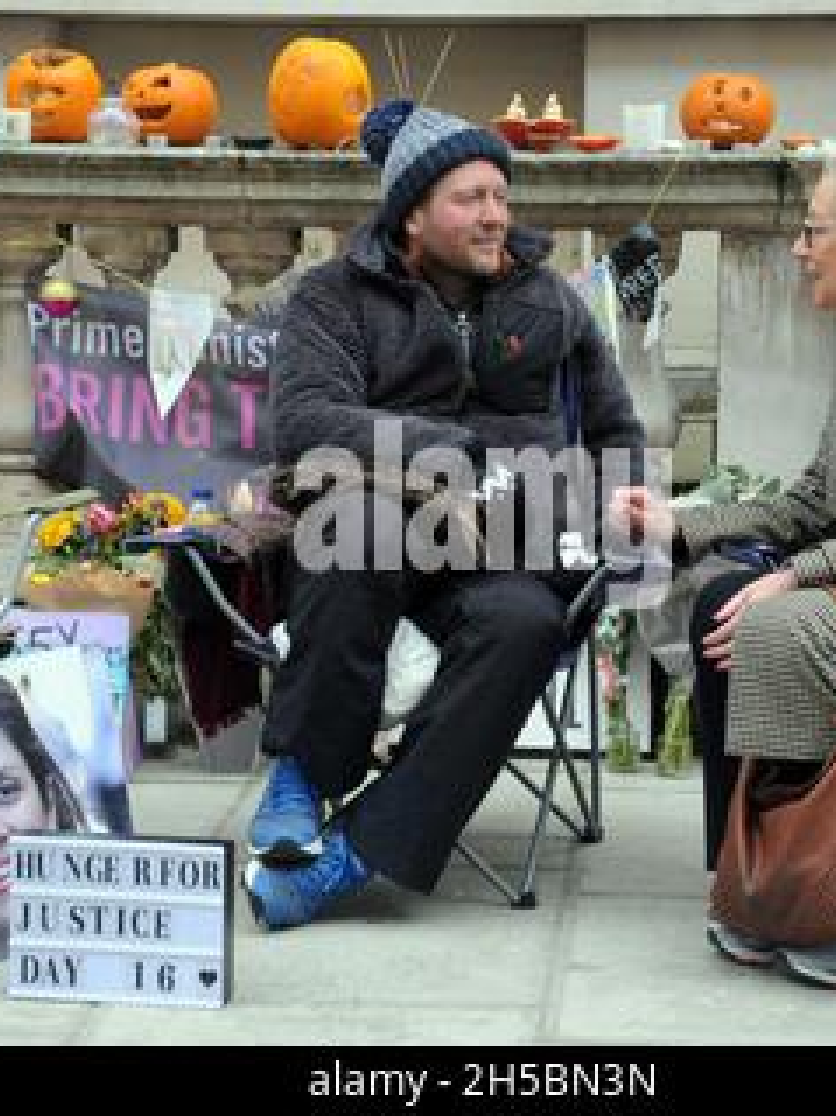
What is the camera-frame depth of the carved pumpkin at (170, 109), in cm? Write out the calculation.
Edge pixels: (122, 101), (219, 101)
Physical size across the view ≈ 26.4 cm
Apparent size = 219 − 122 = 97 px
Focal length ≈ 2370 px
Distance = focal length × physical size ÷ apparent size = 2370 × 26.4 ÷ 97 = 645.0 cm
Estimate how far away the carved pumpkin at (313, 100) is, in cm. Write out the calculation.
Edge pixels: (317, 36), (317, 150)
Physical size across the view ≈ 29.1 cm
Apparent size = 150 − 36 = 114 px
Distance = focal length × physical size ÷ apparent size = 2370 × 29.1 ÷ 114 = 605.0 cm
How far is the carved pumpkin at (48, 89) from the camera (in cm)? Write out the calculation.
Edge pixels: (4, 95), (102, 95)
Physical size across the view ≈ 26.4 cm
Apparent size = 102 − 4 = 98 px
Distance = focal length × physical size ÷ apparent size = 2370 × 26.4 ÷ 98 = 638.4 cm
